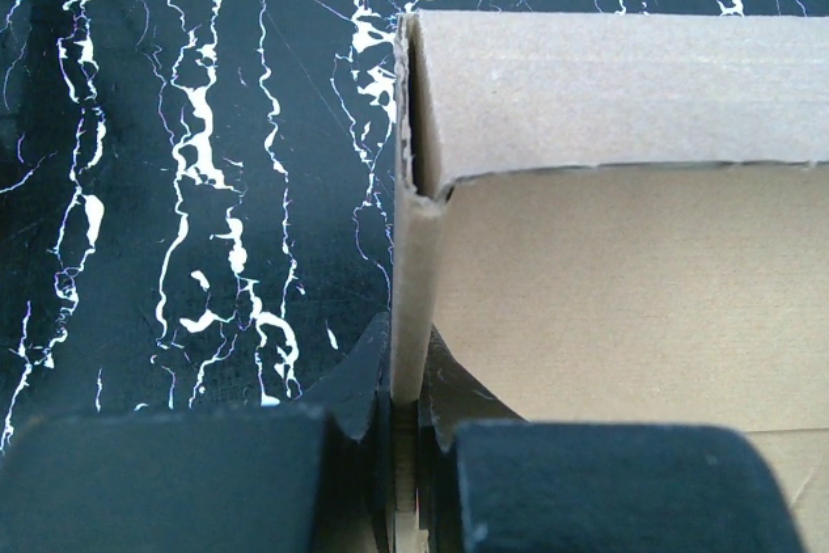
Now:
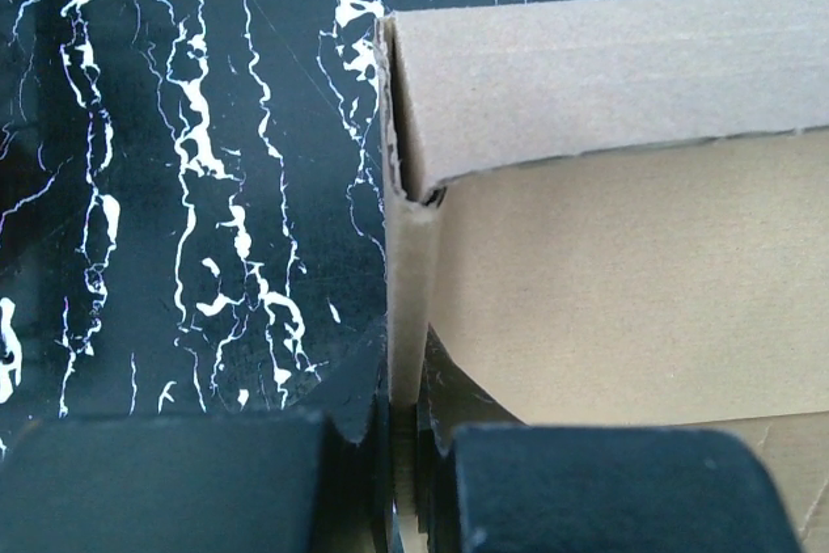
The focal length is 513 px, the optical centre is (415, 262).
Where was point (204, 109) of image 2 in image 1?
[209, 117]
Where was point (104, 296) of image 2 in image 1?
[74, 303]
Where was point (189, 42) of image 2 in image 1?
[198, 50]
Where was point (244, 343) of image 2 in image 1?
[229, 366]
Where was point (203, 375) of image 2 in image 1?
[180, 398]
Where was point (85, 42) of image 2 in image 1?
[86, 38]
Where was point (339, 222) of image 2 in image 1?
[343, 244]
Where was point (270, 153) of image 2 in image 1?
[275, 168]
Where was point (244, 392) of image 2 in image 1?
hidden
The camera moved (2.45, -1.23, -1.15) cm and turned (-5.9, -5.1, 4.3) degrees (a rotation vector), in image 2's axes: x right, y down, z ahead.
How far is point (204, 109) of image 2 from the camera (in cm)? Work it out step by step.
Match in image 1: (209, 117)
Lens distortion: small
With the camera's turn undone = (209, 117) rotated by (5.9, 5.1, -4.3) degrees = (242, 78)
Disparity in x = 242 − 204 = 38 px
Pixels from centre = 242 − 415 = -173 px
Depth = (focal length × move right − pixels from centre × move ahead) ÷ disparity = (513 × 2.45 − (-173) × (-1.15)) ÷ 38 = (1256.85 − 198.95) ÷ 38 = 1057.9 ÷ 38 = 27.8 cm
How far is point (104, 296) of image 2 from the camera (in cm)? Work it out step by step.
Match in image 1: (74, 303)
Lens distortion: small
With the camera's turn undone = (74, 303) rotated by (5.9, 5.1, -4.3) degrees = (140, 272)
Disparity in x = 140 − 104 = 36 px
Pixels from centre = 140 − 415 = -275 px
Depth = (focal length × move right − pixels from centre × move ahead) ÷ disparity = (513 × 2.45 − (-275) × (-1.15)) ÷ 36 = (1256.85 − 316.25) ÷ 36 = 940.6 ÷ 36 = 26.1 cm
